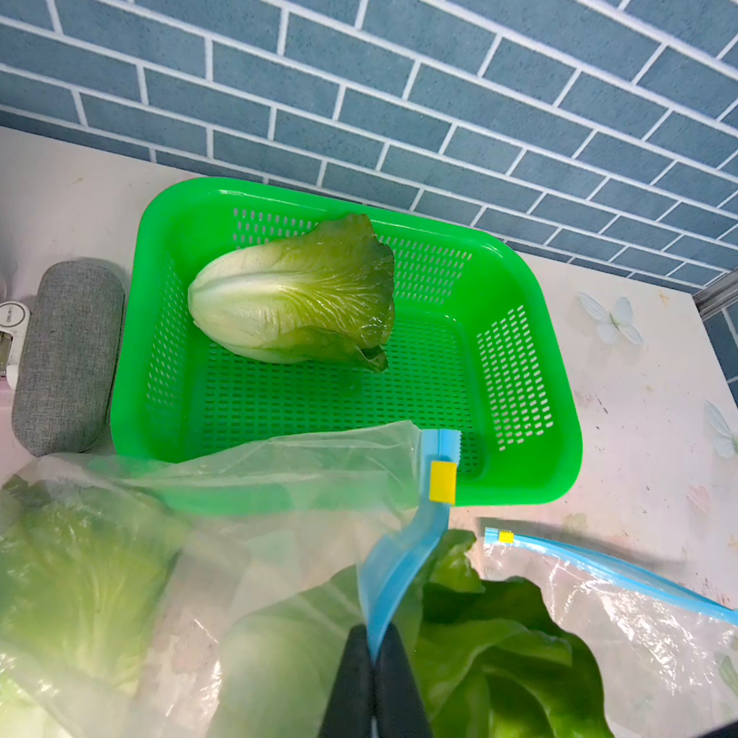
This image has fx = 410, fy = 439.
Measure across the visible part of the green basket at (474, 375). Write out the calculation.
Actual span ~ 35.9 cm
Edge pixels: (127, 309), (565, 375)
Span in the image = sqrt((565 - 127)**2 + (375 - 309)**2) = 443 px
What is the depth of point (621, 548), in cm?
47.2
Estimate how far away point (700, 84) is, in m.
0.414
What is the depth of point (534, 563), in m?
0.423
